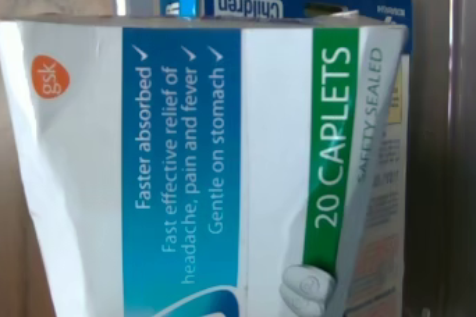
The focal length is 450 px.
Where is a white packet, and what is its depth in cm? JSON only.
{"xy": [199, 125], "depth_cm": 6.0}
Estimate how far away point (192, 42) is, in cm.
5.8
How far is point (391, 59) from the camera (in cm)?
6.2
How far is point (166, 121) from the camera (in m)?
0.06
